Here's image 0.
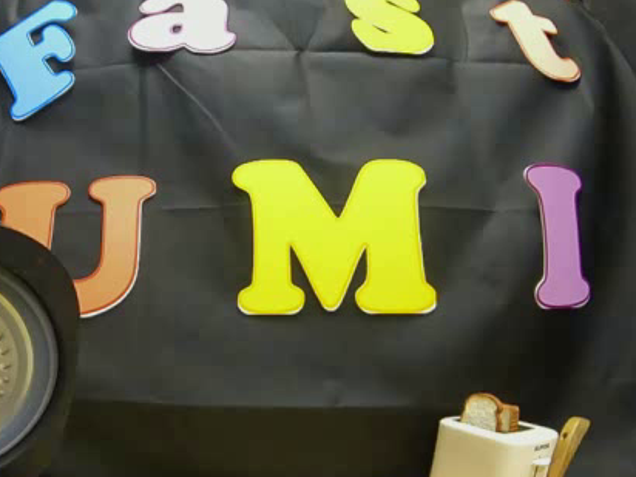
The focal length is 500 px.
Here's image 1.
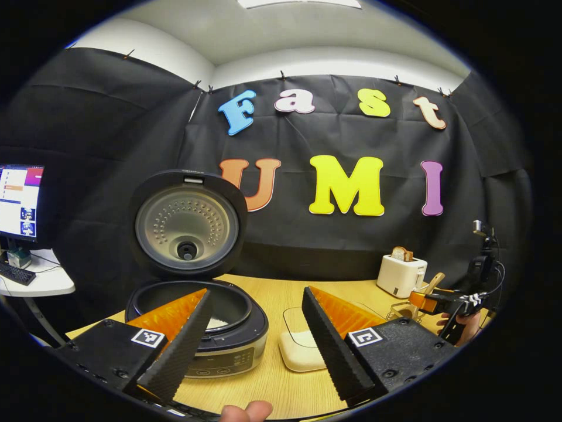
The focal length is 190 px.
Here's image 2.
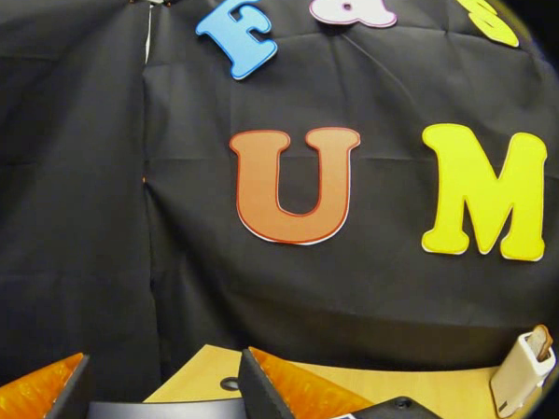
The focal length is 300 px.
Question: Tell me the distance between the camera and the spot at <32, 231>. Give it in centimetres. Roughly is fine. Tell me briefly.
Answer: 54cm.

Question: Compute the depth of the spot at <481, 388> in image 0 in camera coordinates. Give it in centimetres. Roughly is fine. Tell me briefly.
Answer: Somewhere near 76cm.

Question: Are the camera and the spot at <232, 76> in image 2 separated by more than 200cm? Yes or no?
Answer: no

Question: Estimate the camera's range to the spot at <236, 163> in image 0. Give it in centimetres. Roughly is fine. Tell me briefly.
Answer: Roughly 79cm from the viewpoint.

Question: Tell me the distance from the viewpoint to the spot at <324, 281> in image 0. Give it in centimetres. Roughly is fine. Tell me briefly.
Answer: It's about 75cm away.

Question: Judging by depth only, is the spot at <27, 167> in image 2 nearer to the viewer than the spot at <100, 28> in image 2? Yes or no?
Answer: yes

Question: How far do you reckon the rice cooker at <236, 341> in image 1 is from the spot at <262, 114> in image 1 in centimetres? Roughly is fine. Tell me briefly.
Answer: Around 100cm, point to point.

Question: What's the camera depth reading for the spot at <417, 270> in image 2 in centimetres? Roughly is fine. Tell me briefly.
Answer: It's about 55cm away.

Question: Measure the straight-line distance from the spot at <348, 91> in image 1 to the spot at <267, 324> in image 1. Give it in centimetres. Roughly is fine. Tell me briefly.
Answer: The distance is about 111cm.

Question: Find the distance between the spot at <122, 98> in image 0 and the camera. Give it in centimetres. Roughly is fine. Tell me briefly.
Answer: Roughly 82cm.

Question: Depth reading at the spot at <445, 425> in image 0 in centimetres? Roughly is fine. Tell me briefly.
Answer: About 71cm from the camera.

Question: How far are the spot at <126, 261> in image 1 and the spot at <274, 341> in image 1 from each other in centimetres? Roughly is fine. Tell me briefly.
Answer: About 78cm apart.

